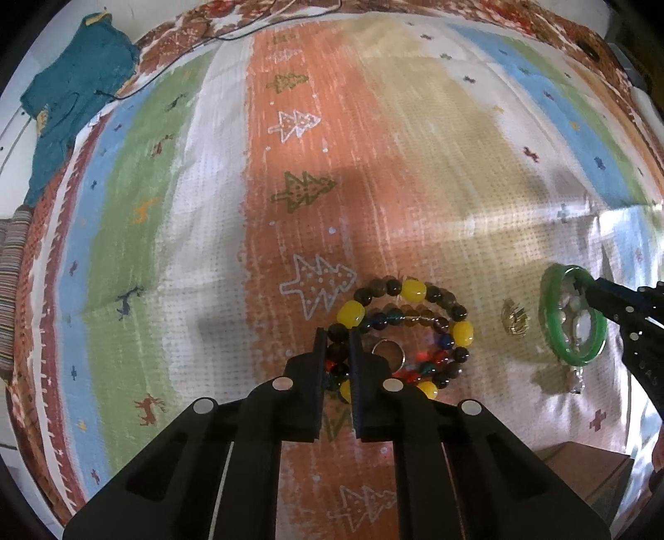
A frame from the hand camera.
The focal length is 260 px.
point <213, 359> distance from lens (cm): 13.1
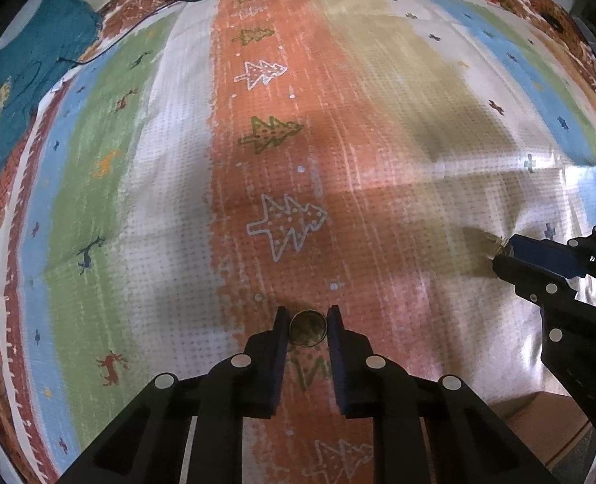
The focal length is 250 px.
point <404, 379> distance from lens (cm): 6.3
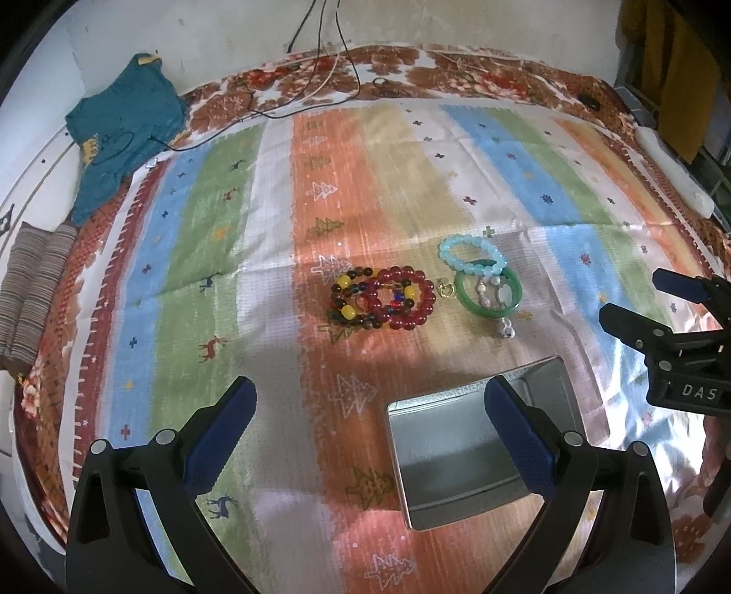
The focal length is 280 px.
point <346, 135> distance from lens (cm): 43.1
